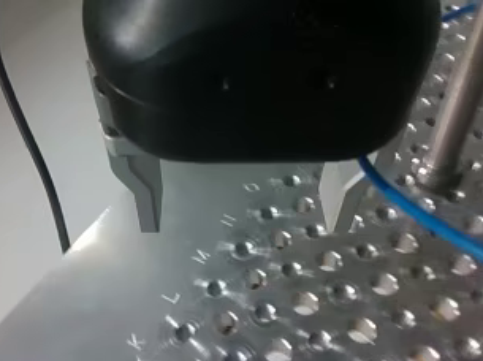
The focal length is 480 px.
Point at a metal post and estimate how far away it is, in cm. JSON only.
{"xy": [437, 174], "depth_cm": 19.1}
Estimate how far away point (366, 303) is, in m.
0.165
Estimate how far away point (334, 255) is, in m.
0.179
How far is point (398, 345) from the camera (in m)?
0.154
